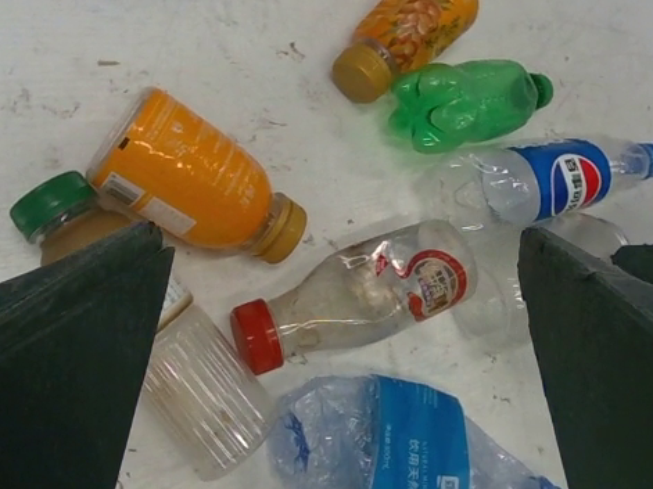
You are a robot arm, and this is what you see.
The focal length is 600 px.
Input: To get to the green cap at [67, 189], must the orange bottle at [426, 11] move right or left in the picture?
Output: left
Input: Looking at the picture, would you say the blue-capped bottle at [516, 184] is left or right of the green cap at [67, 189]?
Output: right
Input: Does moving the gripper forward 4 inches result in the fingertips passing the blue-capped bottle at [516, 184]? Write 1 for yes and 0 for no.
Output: 0
